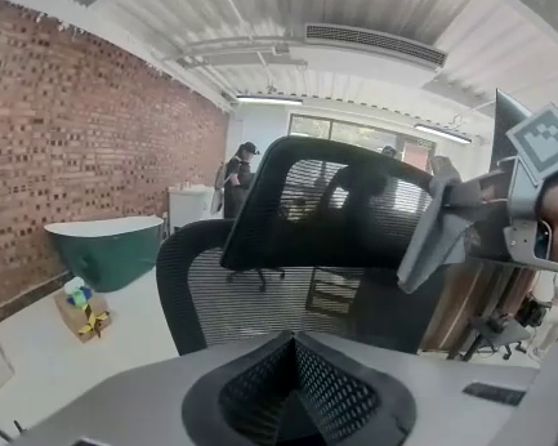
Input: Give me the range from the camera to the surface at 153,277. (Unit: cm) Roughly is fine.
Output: The depth is 173 cm.
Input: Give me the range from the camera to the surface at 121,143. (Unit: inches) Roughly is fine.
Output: Depth: 73 in.
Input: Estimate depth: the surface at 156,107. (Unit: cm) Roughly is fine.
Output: Estimated at 219 cm.
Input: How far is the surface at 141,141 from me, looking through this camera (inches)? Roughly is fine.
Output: The surface at 141,141 sits about 84 in away.
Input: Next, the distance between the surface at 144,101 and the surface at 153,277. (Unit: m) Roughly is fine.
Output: approx 2.13 m
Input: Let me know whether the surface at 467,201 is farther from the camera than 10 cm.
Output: yes
